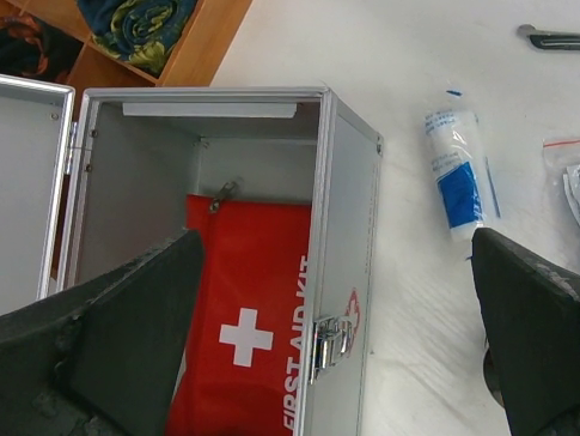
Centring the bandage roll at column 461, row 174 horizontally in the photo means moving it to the left.
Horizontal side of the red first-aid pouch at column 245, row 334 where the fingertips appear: right
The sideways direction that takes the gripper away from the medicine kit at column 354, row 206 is left.
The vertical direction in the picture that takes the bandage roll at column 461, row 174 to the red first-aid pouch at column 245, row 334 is down.
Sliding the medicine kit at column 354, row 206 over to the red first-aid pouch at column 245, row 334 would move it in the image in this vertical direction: down.
